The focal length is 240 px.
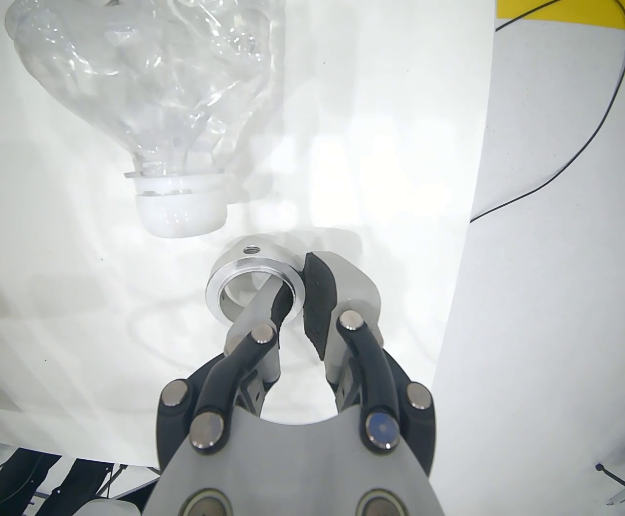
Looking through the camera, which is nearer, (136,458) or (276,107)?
(276,107)

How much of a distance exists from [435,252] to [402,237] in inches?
0.78

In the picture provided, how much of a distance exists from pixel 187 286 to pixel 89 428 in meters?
0.227

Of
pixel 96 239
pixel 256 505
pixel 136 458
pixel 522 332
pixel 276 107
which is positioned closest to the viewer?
pixel 256 505

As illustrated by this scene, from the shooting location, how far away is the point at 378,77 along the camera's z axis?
0.290 ft

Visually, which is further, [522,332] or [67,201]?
[522,332]

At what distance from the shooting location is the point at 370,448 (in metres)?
0.053

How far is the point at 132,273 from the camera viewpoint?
133 mm

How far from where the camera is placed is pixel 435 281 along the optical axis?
0.126 m

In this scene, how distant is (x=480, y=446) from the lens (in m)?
1.288

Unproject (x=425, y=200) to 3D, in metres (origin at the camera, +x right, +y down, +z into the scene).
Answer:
(0.054, -0.026, 0.107)

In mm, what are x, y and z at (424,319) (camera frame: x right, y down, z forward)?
(68, 37, 138)

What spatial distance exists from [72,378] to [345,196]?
10.03 inches

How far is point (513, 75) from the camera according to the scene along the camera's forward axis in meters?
0.542

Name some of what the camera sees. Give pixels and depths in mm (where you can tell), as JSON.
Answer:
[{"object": "white cap", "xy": [180, 212], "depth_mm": 69}, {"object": "silver metal ring", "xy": [254, 289]}, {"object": "black cable", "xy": [564, 169]}]

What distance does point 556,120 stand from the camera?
0.578 metres

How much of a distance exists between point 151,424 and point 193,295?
0.164m

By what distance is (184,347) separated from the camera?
159 mm
